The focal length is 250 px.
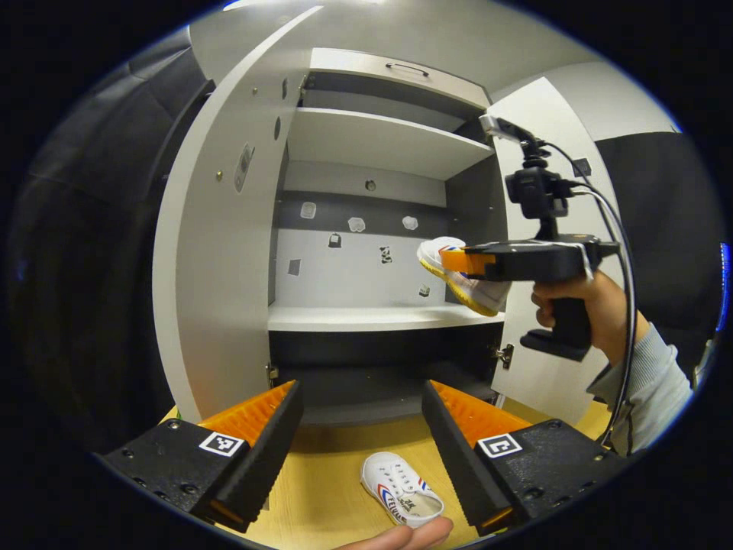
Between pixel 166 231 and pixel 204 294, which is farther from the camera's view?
pixel 204 294

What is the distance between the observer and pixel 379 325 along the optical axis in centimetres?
36.6

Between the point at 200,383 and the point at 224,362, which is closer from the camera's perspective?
the point at 200,383

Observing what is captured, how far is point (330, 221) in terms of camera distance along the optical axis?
58.3 cm

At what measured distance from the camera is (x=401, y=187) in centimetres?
64.0

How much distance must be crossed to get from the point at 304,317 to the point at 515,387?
42.9cm

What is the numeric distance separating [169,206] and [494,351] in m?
0.559

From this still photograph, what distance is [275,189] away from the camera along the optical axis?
31.6cm

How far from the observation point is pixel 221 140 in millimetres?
102

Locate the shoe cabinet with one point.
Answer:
(403, 77)

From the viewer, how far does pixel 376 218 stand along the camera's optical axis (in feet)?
2.007

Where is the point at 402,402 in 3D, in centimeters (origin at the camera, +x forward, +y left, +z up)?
(40.0, -6.9, -27.5)

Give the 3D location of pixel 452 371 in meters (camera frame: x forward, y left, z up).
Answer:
(0.534, -0.213, -0.271)

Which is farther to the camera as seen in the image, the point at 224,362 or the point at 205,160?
the point at 224,362

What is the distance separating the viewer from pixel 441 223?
0.659 m

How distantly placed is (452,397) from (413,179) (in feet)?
2.187

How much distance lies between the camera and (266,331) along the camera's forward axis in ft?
1.026

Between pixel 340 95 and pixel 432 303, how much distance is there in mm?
712
